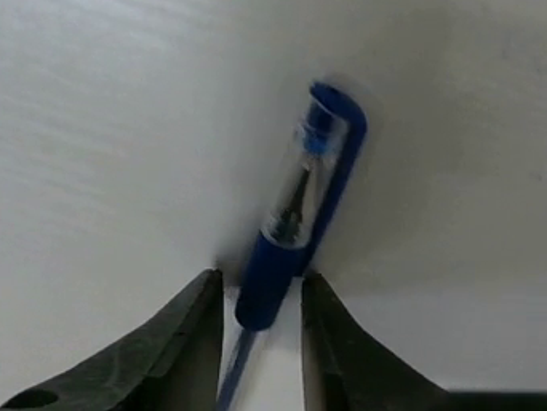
Tell me the distance between the blue pen seen at (x=303, y=186) and the point at (x=383, y=151). Measure in centimeters. -> about 1.7 cm
i need the depth for the blue pen seen at (x=303, y=186)
Measure in centimeters. -> about 12.1 cm
Quick one: depth of the point at (x=235, y=256), in centimeters? -> about 14.5 cm
Give the depth of the point at (x=203, y=45) relative to the camera. Measure in centimeters. -> about 11.0 cm
Report the depth value at the point at (x=475, y=280). Measure in centimeters. -> about 14.1 cm
Estimate the camera's range to the point at (x=274, y=90). Measure in centimeters. -> about 11.4 cm
